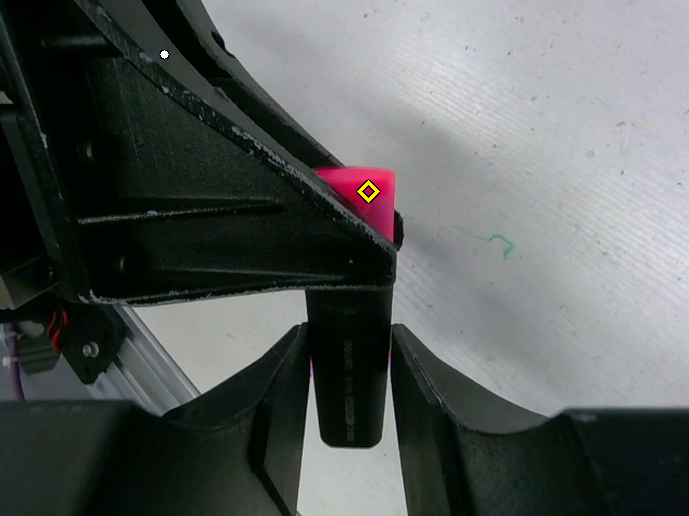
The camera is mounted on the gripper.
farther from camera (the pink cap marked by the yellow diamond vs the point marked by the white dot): the pink cap marked by the yellow diamond
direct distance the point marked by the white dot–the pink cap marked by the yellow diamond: 5.6 centimeters
